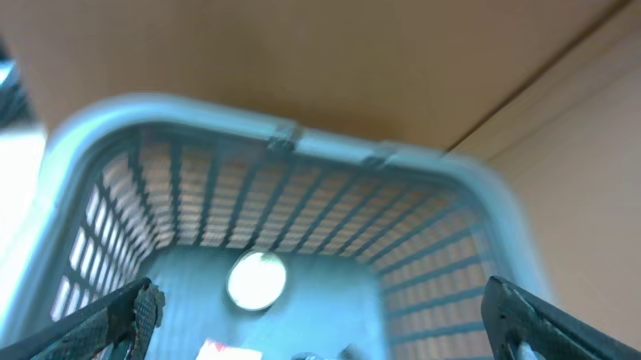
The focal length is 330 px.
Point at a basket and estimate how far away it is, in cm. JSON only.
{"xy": [185, 181], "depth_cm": 32.6}
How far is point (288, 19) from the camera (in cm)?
36.6
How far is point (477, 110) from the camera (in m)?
0.550
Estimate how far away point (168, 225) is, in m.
0.397
